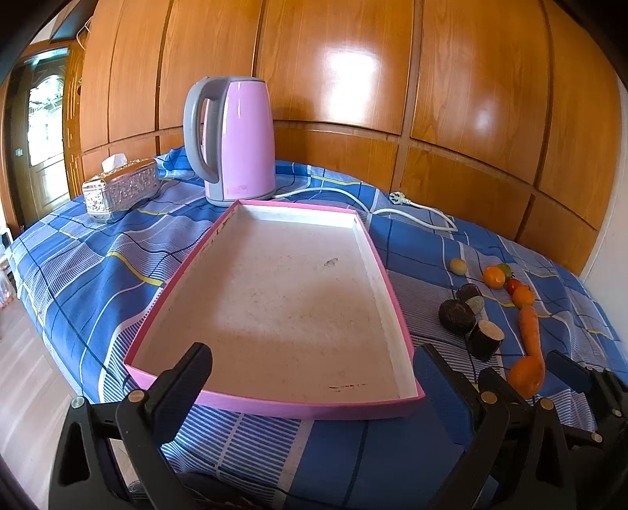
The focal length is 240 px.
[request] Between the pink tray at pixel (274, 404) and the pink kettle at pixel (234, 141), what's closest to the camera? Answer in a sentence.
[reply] Comparing the pink tray at pixel (274, 404) with the pink kettle at pixel (234, 141), the nearer to the camera is the pink tray.
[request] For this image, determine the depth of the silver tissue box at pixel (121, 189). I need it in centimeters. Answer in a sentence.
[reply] From the lens, the silver tissue box at pixel (121, 189) is about 35.7cm away.
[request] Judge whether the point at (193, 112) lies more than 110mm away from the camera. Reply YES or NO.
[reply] YES
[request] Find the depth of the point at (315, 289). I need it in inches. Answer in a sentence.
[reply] The distance between the lens and the point at (315, 289) is 9.4in.
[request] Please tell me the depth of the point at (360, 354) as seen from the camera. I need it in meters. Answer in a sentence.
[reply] The z-distance from the camera to the point at (360, 354) is 0.177m.
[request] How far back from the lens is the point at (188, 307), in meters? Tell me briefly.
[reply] The point at (188, 307) lies at roughly 0.193m from the camera.
